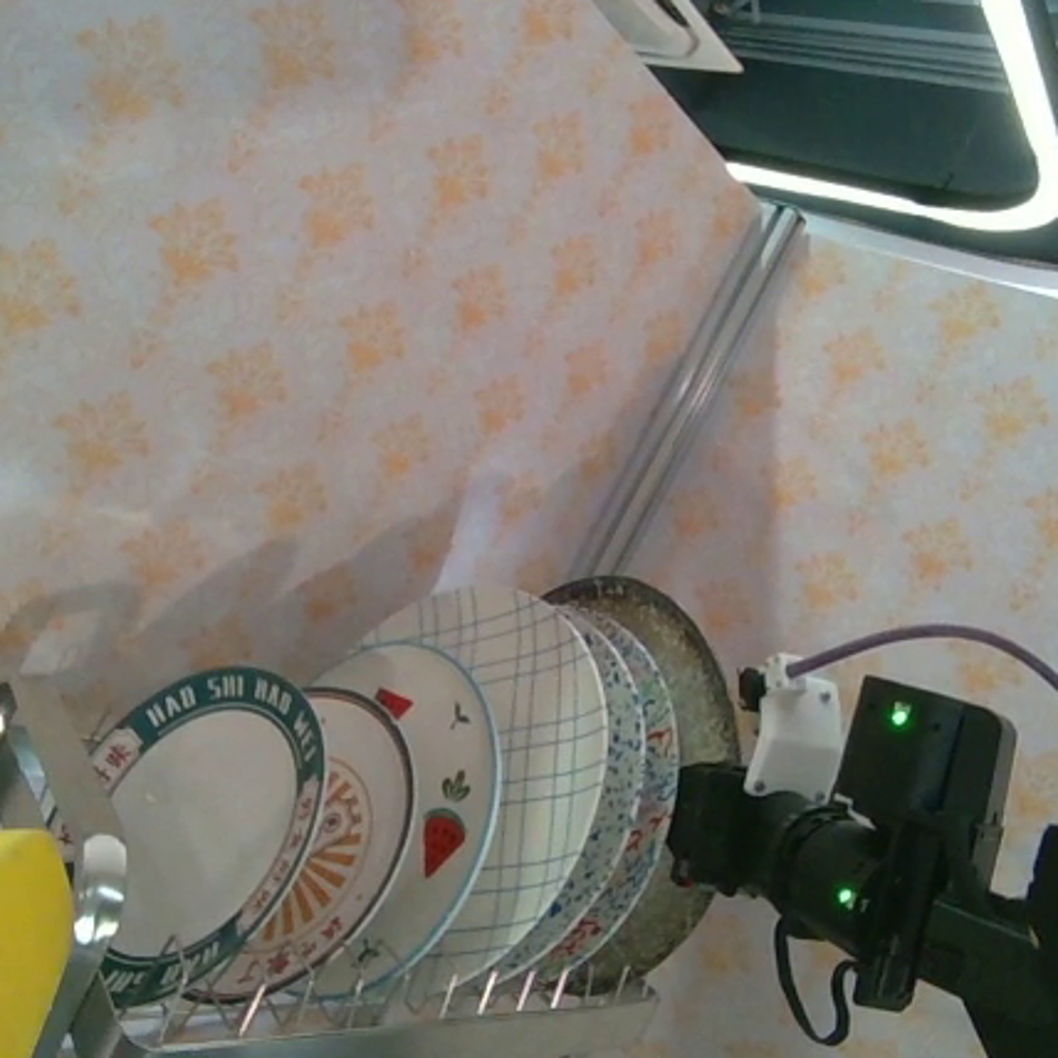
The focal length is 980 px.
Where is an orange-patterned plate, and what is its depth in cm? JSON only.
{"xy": [342, 883], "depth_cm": 50.1}
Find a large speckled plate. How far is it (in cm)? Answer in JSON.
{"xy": [666, 913], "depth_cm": 58.7}
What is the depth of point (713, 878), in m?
0.512
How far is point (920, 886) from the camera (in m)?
0.419
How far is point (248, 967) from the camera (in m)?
0.477
